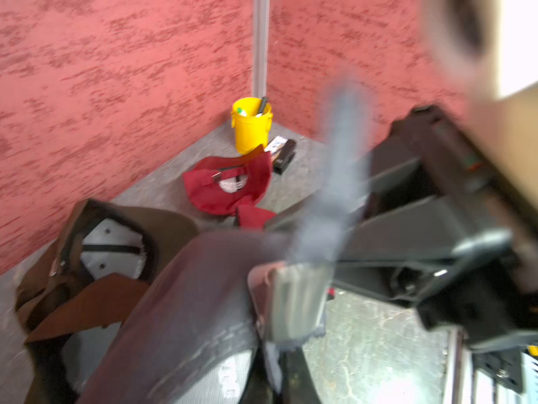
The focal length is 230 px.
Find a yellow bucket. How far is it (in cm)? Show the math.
Pixel: (251, 129)
Endpoints: (231, 126), (271, 126)
Size in pixels = 271 - 231 = 40 px
True size ≈ 10.5 cm
Depth = focal length × true size / size in pixels = 230 × 10.5 / 40 = 60.4 cm
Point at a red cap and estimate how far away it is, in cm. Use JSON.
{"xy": [199, 196], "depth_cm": 48.6}
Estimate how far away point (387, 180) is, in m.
0.114
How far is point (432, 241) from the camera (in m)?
0.087
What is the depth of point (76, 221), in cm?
31.6
